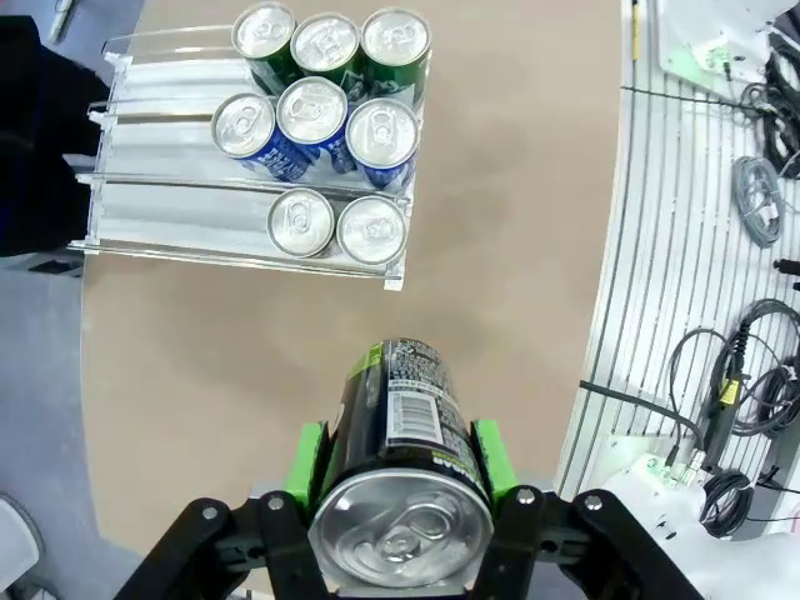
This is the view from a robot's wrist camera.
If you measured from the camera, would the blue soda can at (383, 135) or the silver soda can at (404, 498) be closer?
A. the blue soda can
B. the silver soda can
B. the silver soda can
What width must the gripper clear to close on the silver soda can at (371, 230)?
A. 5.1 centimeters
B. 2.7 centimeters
A. 5.1 centimeters
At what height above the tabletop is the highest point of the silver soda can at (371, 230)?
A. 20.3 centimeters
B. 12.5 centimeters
B. 12.5 centimeters
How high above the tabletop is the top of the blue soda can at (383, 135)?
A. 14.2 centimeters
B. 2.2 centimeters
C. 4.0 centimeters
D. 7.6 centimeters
A. 14.2 centimeters
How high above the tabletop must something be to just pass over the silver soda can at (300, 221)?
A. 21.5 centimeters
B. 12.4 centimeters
B. 12.4 centimeters
